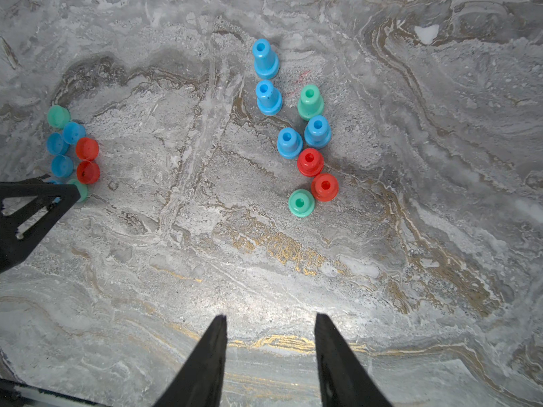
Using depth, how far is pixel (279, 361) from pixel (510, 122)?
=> 30.5 cm.
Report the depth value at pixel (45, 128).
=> 29.8 cm.
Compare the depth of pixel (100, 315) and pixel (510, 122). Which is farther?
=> Pixel (100, 315).
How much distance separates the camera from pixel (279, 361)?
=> 24.0 cm.
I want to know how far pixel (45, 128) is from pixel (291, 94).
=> 32.2 cm.
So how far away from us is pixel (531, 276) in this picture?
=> 20.0 cm.
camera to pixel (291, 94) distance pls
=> 24.1 cm.
